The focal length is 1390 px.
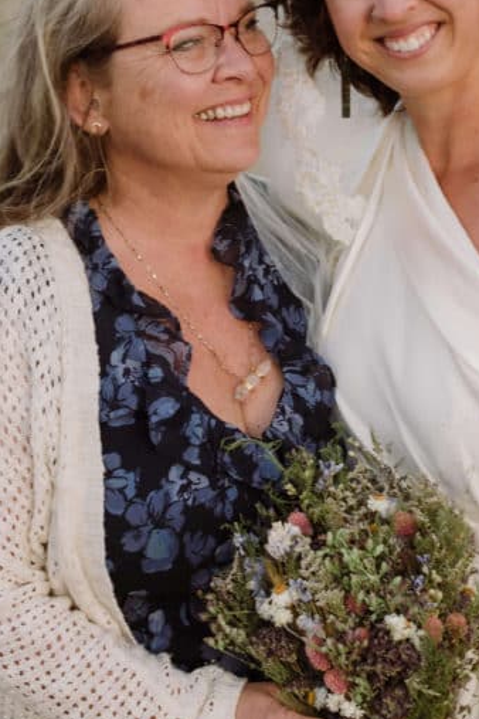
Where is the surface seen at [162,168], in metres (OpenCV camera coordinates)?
(-0.15, -0.38, 2.76)

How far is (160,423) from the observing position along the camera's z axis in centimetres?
258

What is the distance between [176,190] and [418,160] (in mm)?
493

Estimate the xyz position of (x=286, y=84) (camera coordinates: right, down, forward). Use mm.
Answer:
(102, -596, 2975)

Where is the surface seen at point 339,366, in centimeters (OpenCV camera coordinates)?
(20, 1, 277)

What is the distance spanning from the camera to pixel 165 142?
2.69 meters

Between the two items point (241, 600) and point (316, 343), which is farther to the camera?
point (316, 343)

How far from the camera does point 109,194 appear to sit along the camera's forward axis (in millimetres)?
2841

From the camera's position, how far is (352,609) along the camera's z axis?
2235 mm

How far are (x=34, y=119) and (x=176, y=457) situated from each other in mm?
747

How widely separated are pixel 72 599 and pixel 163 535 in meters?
0.19

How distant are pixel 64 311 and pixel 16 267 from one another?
0.12 m

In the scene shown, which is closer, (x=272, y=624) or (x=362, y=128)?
(x=272, y=624)

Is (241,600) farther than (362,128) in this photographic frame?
No

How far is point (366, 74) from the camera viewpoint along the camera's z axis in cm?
289

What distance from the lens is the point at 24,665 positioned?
246 centimetres

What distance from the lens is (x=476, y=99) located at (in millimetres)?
2648

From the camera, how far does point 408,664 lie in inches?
87.2

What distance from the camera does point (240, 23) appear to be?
2.74 m

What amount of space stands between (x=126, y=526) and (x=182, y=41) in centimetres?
93

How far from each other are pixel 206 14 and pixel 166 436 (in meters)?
0.83
